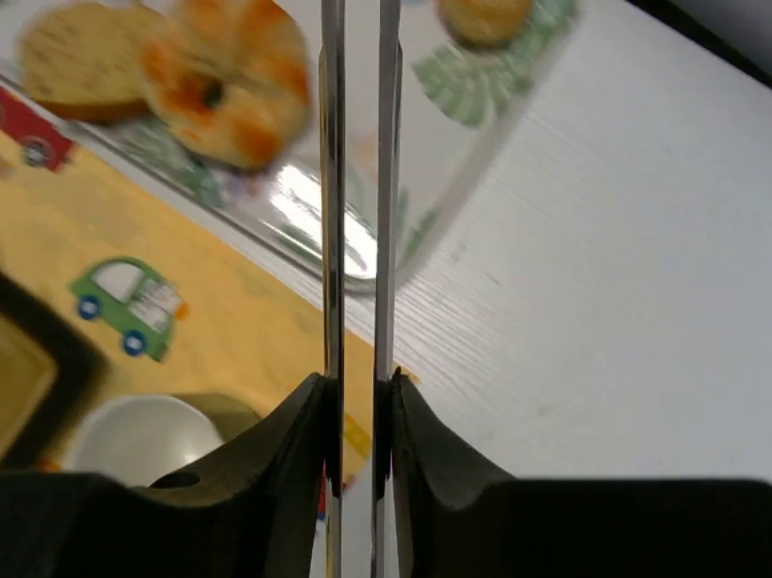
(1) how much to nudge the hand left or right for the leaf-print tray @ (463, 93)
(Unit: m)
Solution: Right 0.064 meters
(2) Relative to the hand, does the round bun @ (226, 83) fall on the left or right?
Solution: Left
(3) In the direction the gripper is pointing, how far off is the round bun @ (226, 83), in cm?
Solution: 25.8 centimeters
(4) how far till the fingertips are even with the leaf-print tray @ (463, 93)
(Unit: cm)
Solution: 28.9 centimeters
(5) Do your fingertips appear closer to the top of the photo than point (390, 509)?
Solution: Yes
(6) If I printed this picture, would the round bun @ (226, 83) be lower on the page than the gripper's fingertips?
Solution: No
